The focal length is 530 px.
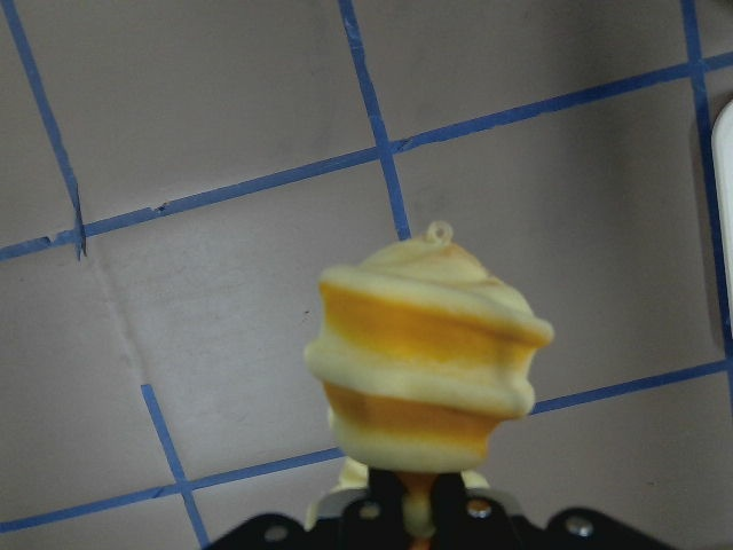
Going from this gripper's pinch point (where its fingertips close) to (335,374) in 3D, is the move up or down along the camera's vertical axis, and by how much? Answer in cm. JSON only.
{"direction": "up", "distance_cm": 3.4}

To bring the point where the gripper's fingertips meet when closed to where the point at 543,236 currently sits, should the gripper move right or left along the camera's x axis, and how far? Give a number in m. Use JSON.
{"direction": "right", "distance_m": 0.126}

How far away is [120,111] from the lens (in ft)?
1.34

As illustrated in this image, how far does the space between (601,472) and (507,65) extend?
348 millimetres

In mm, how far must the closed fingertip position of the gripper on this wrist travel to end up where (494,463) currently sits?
336

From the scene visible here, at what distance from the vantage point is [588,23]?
38.7 cm

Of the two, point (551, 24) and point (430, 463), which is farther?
point (551, 24)

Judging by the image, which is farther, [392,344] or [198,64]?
[198,64]

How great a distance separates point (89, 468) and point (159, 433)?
0.07 m

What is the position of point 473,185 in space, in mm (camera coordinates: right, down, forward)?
(81, -70, 413)

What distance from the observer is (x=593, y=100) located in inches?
15.66

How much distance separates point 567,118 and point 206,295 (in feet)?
1.03

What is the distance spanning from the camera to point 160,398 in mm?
458

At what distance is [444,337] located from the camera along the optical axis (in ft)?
0.42

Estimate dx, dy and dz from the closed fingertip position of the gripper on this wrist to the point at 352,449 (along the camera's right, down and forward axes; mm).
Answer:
(-16, -14, -28)

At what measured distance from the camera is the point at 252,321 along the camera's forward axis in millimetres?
441

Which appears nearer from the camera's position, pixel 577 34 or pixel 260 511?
pixel 577 34

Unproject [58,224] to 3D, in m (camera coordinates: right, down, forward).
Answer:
(-0.249, -0.041, 0.427)

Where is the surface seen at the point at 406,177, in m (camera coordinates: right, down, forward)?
(0.029, -0.076, 0.413)

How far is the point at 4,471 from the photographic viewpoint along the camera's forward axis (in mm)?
477

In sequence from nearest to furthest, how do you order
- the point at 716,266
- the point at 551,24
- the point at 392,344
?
the point at 392,344
the point at 551,24
the point at 716,266

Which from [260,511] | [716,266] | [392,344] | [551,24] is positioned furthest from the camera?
[260,511]

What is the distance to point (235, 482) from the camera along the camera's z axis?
47.4 cm

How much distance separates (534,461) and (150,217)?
1.250ft

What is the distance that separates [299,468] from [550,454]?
21.9 cm

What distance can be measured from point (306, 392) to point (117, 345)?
0.16 meters

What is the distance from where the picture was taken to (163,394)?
457 millimetres
